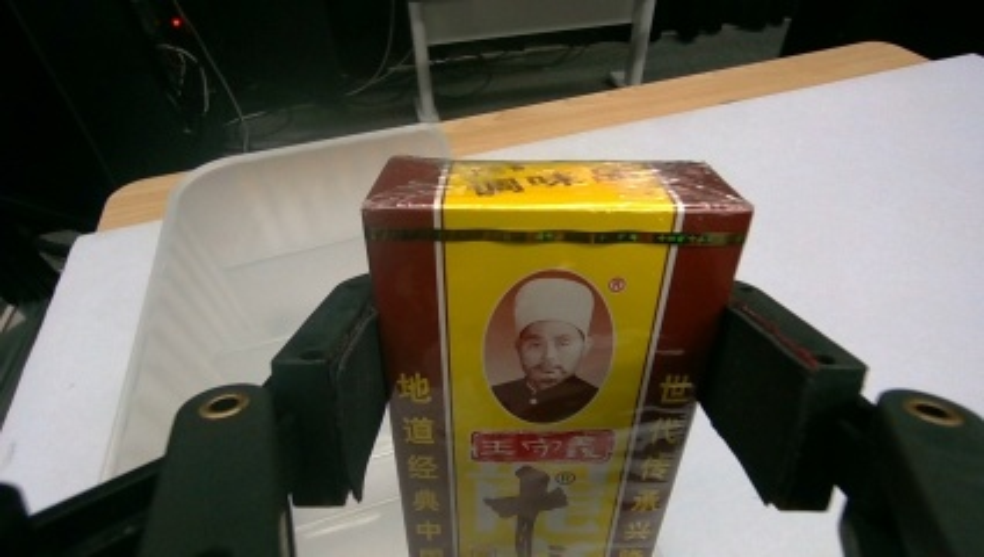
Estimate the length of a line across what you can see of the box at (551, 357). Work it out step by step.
True span ≈ 5.6 cm
Endpoints: (384, 357), (704, 357)
Apparent span = 704 - 384 = 320 px
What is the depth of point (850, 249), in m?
0.31
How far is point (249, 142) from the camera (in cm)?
149.4
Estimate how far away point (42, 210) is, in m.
1.06
